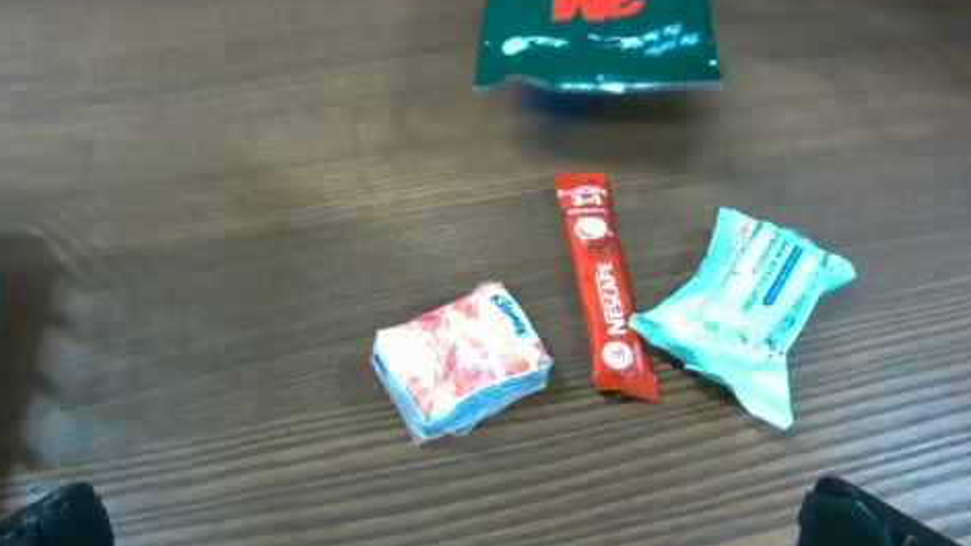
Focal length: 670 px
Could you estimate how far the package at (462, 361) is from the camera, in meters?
0.303 meters
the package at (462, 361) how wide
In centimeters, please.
7.2 centimeters
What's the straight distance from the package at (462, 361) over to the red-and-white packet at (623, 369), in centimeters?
8.0 centimeters
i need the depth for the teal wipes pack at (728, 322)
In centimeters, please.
32.0 centimeters
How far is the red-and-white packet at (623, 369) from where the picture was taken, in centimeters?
32.3 centimeters
